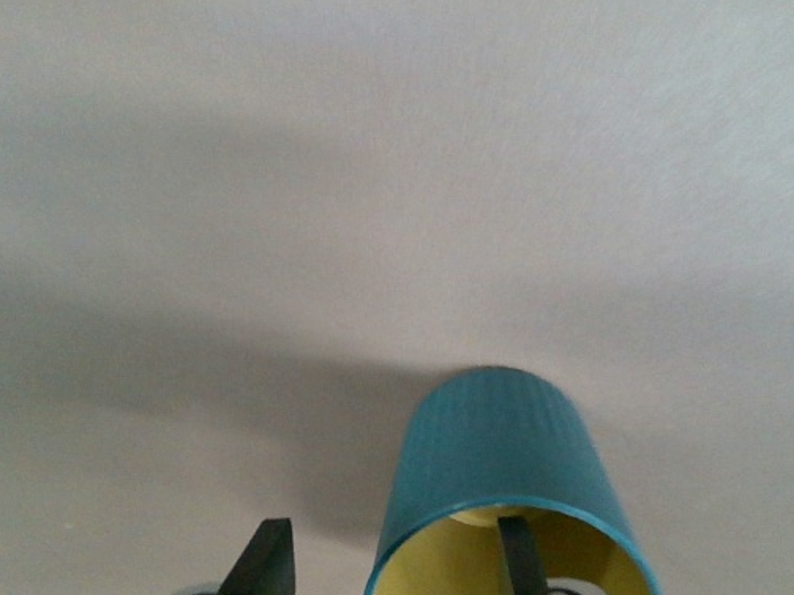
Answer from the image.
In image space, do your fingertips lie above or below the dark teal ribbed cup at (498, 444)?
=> below
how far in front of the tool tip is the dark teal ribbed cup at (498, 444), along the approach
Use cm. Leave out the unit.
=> 2
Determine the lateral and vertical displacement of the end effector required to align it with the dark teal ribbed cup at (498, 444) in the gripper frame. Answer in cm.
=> right 3, up 2
